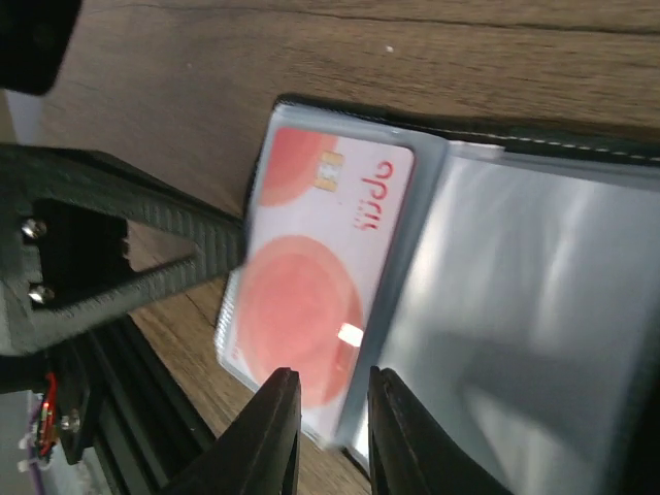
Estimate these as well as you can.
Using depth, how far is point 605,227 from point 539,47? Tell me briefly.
approx 48 millimetres
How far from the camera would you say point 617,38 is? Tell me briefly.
Depth: 87 millimetres.
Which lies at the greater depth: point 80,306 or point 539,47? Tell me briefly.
Probably point 80,306.
